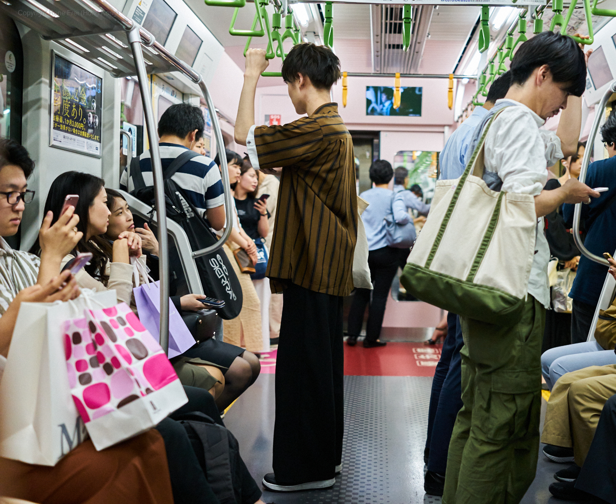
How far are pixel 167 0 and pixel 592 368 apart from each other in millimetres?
3089

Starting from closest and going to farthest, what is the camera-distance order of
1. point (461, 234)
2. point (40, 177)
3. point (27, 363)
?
point (27, 363) < point (461, 234) < point (40, 177)

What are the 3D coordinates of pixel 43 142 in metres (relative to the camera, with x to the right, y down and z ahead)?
(-1.17, -0.49, 2.39)

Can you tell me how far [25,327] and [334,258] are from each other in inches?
47.3

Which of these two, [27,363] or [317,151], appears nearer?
[27,363]

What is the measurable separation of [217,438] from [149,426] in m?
0.39

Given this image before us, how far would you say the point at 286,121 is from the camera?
6.47 metres

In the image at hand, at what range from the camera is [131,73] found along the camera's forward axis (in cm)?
275

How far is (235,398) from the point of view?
7.87 feet

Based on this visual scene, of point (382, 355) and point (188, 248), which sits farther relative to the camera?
point (382, 355)

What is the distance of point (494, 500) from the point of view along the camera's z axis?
153cm

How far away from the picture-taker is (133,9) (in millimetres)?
2967

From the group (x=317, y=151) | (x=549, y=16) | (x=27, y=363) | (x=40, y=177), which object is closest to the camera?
(x=27, y=363)

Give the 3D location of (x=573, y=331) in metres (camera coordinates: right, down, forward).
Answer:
(1.39, 0.42, 2.83)

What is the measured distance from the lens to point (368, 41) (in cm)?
543

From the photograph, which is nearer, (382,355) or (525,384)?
(525,384)

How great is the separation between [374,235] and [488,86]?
1904mm

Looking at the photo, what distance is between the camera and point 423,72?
6.55 meters

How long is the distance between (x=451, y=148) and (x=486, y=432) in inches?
43.7

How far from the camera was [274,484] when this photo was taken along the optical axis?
2.09 m

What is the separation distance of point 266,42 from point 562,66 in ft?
15.0

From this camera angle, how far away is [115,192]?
2.34 metres

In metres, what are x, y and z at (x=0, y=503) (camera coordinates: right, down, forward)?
(-0.60, 0.49, 1.05)
